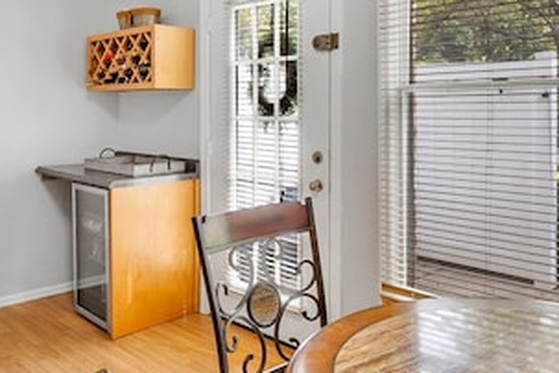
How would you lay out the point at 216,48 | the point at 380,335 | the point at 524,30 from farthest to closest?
the point at 216,48
the point at 524,30
the point at 380,335

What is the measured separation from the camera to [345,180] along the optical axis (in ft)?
9.11

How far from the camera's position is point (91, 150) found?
4.08 meters

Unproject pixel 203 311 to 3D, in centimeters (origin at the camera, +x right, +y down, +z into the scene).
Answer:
(-50, 78, 367)

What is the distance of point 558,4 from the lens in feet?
6.77

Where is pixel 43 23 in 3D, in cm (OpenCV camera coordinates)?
(-165, -113, 365)

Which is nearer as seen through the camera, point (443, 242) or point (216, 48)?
point (443, 242)

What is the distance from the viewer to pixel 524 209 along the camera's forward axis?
225 cm

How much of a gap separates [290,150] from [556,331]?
1785 millimetres

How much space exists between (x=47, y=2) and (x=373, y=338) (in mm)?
3351

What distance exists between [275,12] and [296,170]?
2.88 feet

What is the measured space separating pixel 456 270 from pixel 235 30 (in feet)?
5.85

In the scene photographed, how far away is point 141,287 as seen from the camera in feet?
11.0

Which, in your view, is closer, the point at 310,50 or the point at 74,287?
the point at 310,50

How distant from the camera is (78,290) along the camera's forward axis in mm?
3619

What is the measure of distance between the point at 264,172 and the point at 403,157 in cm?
89

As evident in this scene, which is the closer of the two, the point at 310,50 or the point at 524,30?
the point at 524,30

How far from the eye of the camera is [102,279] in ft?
10.9

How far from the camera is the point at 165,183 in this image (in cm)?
341

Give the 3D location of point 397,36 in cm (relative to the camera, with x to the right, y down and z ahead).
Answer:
(53, -69, 252)

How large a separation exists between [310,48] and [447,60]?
29.3 inches

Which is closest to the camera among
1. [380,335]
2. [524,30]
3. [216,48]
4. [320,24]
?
[380,335]

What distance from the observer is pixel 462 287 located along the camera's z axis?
8.06 ft
